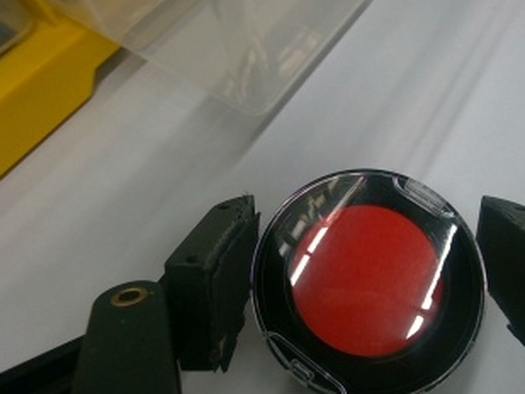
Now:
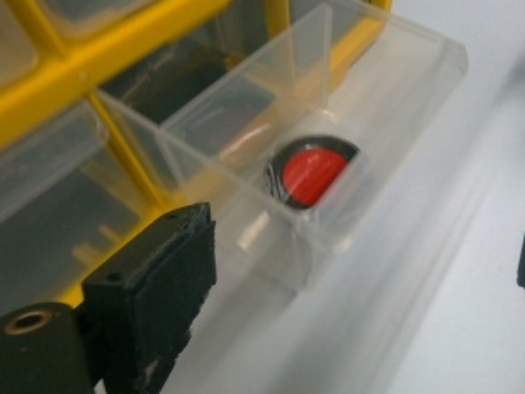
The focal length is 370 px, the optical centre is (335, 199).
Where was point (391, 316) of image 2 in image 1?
[388, 163]
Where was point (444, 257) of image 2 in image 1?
[459, 91]
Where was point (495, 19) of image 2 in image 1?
out of view
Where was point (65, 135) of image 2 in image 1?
out of view
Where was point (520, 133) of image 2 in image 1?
out of view
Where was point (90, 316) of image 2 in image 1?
on the gripper
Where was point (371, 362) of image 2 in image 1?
hidden
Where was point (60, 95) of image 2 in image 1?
out of view
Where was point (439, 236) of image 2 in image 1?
[451, 67]
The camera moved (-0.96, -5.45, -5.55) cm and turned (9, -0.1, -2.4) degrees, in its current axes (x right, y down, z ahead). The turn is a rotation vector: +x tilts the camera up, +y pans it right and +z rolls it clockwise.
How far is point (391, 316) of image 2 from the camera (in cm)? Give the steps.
Same point in image 1: (388, 163)
Lens distortion: small
Without the rotation = (388, 163) rotated by (-9, 0.1, 2.4) degrees = (389, 224)
Shift in y = 224 − 316 = -92 px
Pixels from centre = 224 − 199 = 25 px
Depth = (focal length × move down − pixels from centre × move ahead) / shift = (370 × (-5.45) − 25 × (-5.55)) / (-92) = (-2016.5 − (-138.75)) / (-92) = -1877.75 / (-92) = 20.4 cm
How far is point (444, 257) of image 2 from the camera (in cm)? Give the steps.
Same point in image 1: (459, 91)
Lens distortion: small
Without the rotation = (459, 91) rotated by (-9, 0.1, 2.4) degrees = (459, 157)
Shift in y = 157 − 257 = -100 px
Pixels from centre = 157 − 199 = -42 px
Depth = (focal length × move down − pixels from centre × move ahead) / shift = (370 × (-5.45) − (-42) × (-5.55)) / (-100) = (-2016.5 − 233.1) / (-100) = -2249.6 / (-100) = 22.5 cm
